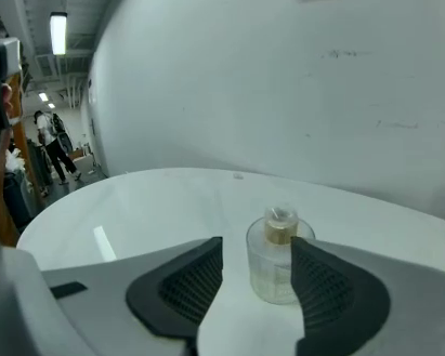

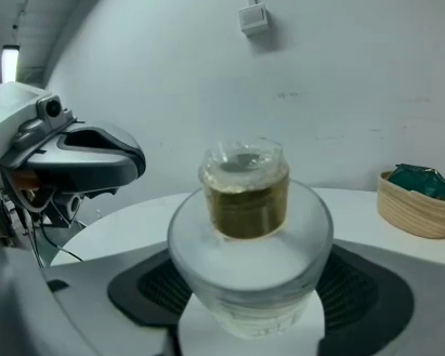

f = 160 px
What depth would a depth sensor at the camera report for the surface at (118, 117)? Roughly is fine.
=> 0.88 m
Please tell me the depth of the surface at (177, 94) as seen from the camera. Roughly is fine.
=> 0.63 m
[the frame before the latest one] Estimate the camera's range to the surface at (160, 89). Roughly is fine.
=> 0.74 m
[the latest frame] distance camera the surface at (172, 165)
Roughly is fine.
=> 0.78 m
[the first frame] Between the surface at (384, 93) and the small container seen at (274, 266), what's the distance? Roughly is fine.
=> 0.37 m
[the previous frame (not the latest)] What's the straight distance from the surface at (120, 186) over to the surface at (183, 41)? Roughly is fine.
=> 0.60 m
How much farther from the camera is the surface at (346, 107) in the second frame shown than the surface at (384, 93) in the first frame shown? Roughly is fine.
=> 0.17 m
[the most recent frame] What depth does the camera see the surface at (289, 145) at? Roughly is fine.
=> 0.50 m
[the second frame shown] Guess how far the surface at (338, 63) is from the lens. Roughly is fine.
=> 0.33 m
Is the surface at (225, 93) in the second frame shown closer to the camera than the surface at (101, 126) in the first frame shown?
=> yep
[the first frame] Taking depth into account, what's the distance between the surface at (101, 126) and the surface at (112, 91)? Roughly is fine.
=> 1.11 m
